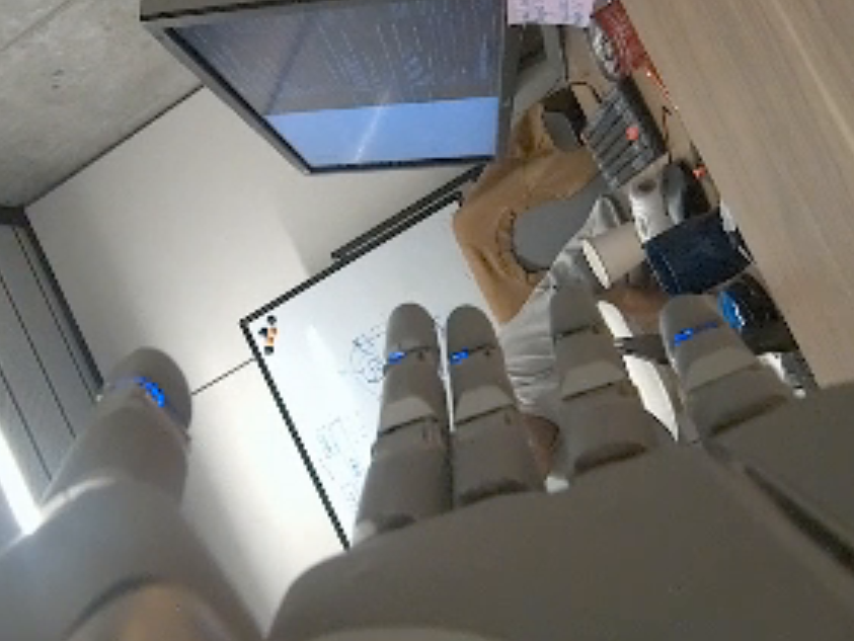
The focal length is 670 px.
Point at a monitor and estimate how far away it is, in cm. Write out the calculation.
Location: (360, 62)
Endpoints: (211, 90), (519, 53)
Size in pixels = sqrt((519 - 211)^2 + (90 - 53)^2) = 310 px
Actual size: about 36.6 cm
Distance = focal length * actual size / size in pixels = 670 * 36.6 / 310 = 79.1 cm
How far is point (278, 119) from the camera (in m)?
0.975
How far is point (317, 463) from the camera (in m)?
2.086
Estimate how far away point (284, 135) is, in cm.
103.5
